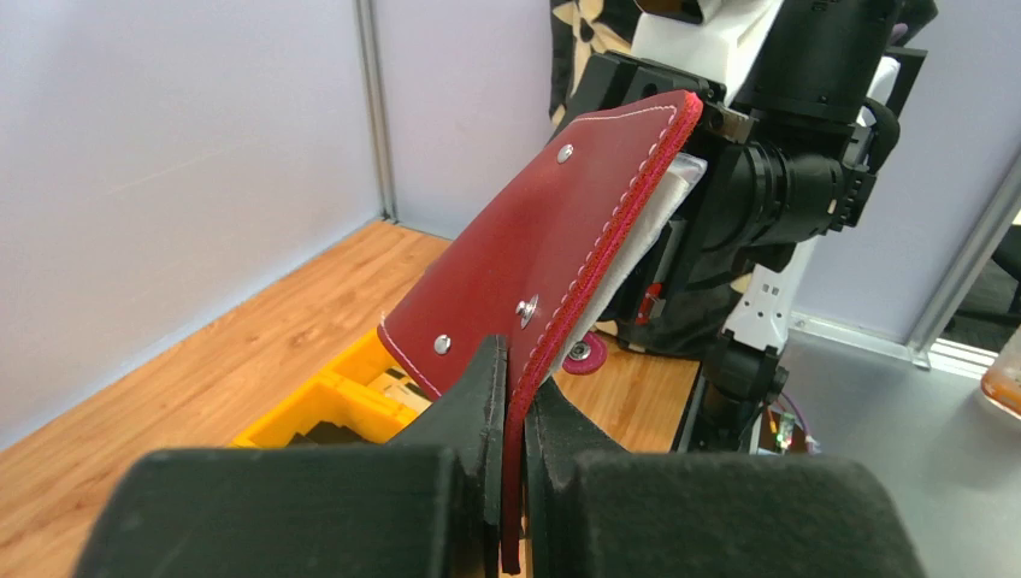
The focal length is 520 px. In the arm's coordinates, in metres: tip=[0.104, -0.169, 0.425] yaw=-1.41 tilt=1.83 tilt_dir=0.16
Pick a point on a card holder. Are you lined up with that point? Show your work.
Card holder: pixel (542, 240)
Where the gripper would land if lowered straight down: (517, 359)
Gap right in the image ≈ 0.006 m
Gap up in the image ≈ 0.014 m
Image right, in the arm's axes = (cos(yaw), sin(yaw)) = (cos(-1.41), sin(-1.41)) = (0.160, -0.987)
Image up, in the arm's axes = (-sin(yaw), cos(yaw)) = (0.987, 0.160)
Move = gap right * image right + gap up * image up = 0.006 * (0.160, -0.987) + 0.014 * (0.987, 0.160) = (0.015, -0.004) m
Goal = tip + move = (0.104, -0.169) + (0.015, -0.004) = (0.119, -0.173) m
Distance to move = sqrt(0.015^2 + (-0.004)^2) = 0.016 m
Lined up (within 0.02 m)? 0.016 < 0.02, so yes
